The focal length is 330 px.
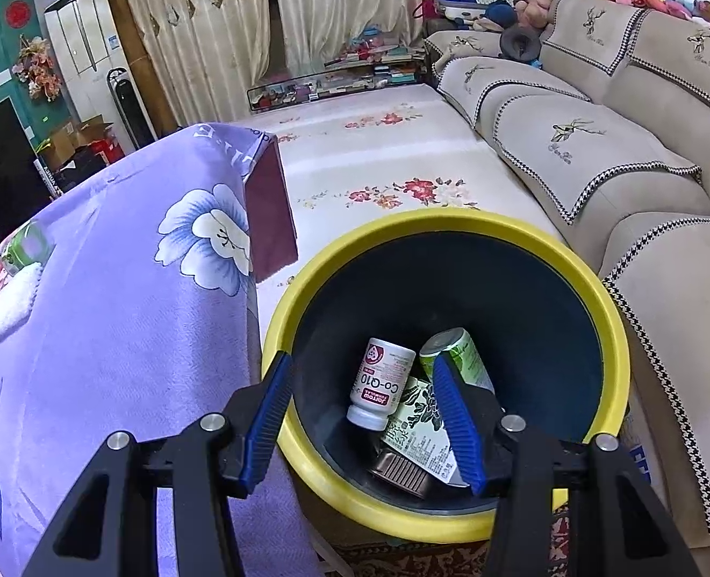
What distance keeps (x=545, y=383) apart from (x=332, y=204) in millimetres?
976

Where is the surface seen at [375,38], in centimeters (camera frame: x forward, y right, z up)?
(201.5, 14.7, 192.3)

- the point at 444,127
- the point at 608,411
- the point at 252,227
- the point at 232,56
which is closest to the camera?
the point at 608,411

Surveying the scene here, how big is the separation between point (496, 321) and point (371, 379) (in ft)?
0.425

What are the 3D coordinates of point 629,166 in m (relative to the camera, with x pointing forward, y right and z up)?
(0.562, 0.676, 0.294)

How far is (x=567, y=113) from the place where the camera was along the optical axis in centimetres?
77.9

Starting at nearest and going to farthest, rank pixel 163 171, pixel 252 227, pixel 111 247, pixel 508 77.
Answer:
1. pixel 111 247
2. pixel 163 171
3. pixel 252 227
4. pixel 508 77

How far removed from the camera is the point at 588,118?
29.24 inches

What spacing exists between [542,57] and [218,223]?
195.8 cm

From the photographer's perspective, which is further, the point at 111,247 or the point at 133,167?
the point at 133,167

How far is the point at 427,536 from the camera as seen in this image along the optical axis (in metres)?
0.118

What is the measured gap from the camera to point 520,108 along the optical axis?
908 mm

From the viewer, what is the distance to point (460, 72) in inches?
51.27

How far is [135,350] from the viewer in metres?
0.159

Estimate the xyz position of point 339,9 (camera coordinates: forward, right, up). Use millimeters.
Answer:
(1849, -134, 2115)

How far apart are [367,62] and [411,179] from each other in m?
1.440

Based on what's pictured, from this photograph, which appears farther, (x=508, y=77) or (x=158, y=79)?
(x=158, y=79)

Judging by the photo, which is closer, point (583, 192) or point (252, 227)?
point (252, 227)

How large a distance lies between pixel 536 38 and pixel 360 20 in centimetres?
136.8

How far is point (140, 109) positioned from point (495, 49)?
2.364 meters

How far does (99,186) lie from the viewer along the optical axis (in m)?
0.317

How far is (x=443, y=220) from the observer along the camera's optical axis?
25.1 centimetres

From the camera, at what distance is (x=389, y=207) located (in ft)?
3.446
